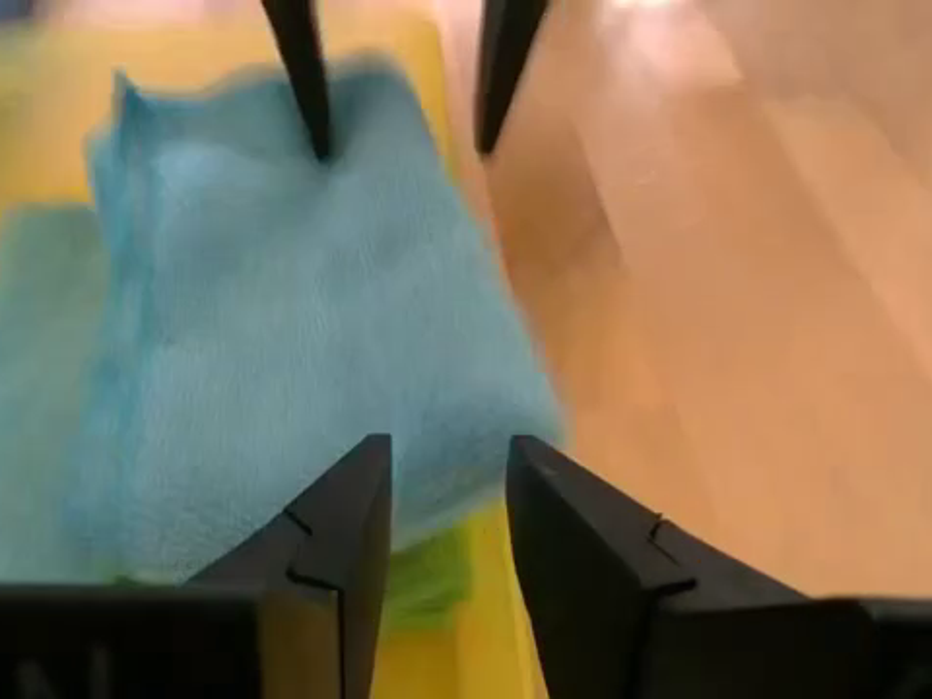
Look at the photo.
To aim at the teal-blue microfiber towel located at (309, 329), where should the TCP go, across and up or down? Reply in plain English.
Answer:
About 3.1 cm left and 1.0 cm up.
Tell me whether the jaws would still fall short of the teal-blue microfiber towel located at (309, 329) once pushed 2.1 cm along their axis. Write 1 for yes and 0 for no.
Answer:
1
